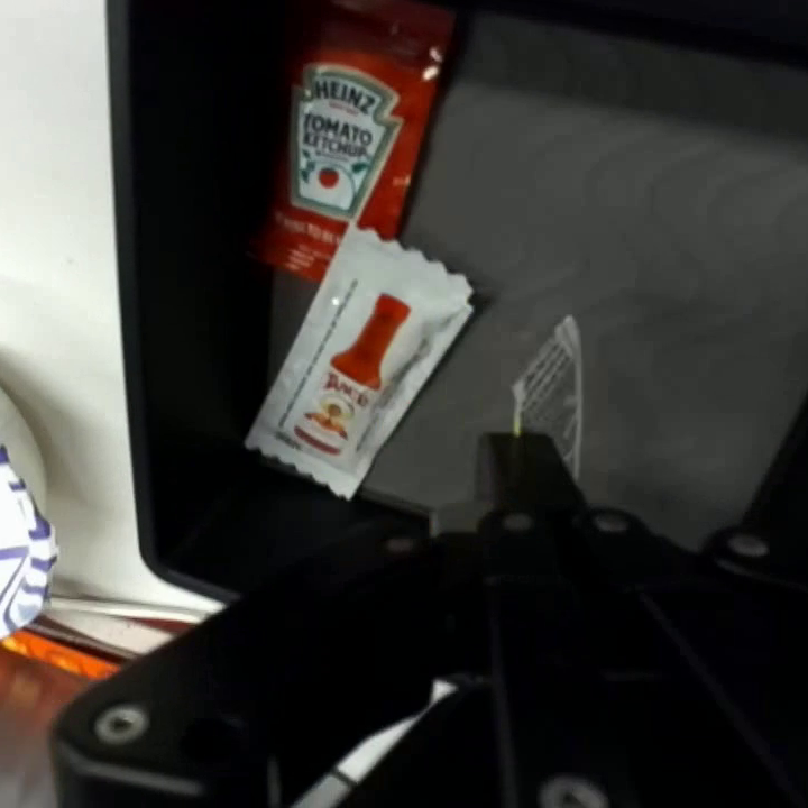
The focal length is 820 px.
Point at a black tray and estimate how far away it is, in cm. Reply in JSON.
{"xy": [716, 293], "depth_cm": 19.0}
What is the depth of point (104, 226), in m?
0.239
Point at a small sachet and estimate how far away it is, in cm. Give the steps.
Position in the image: (552, 394)
Endpoints: (516, 397), (580, 397)
Span in the image = 580 - 516 = 64 px
True span ≈ 1.6 cm
Distance = focal length * true span / span in the image = 820 * 1.6 / 64 = 20.5 cm
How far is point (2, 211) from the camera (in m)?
0.248
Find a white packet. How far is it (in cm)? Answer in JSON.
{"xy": [357, 366], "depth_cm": 21.9}
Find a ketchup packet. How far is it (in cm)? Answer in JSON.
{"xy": [341, 147], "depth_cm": 19.0}
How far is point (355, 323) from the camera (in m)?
0.213
